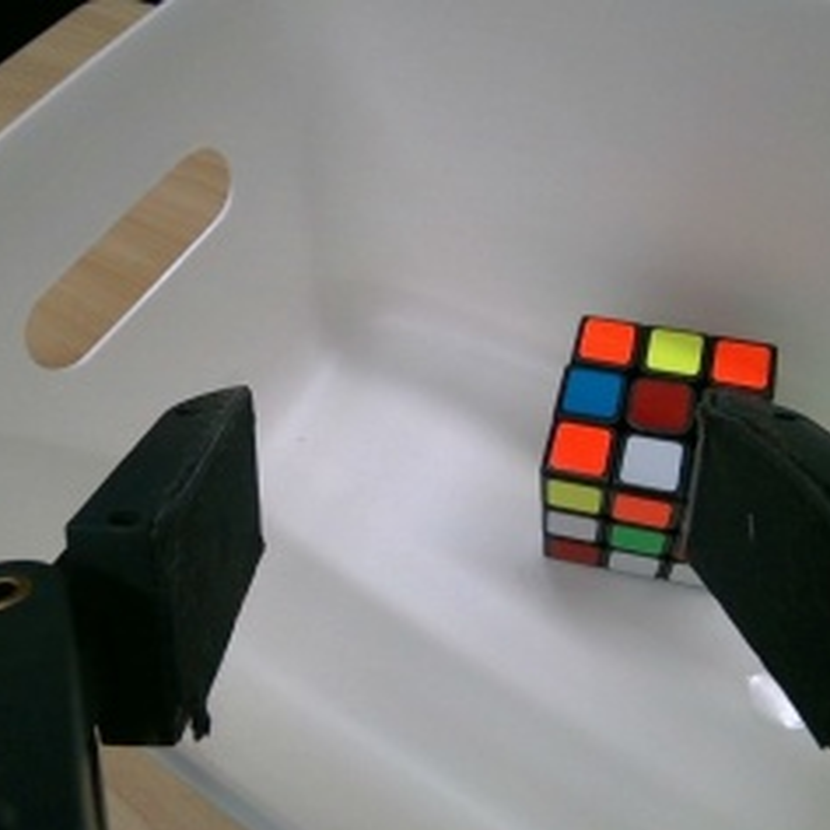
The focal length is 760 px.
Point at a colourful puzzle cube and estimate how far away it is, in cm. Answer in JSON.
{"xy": [642, 369], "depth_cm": 21.5}
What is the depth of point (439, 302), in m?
0.295
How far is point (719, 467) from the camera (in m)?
0.097
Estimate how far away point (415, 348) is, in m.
0.303
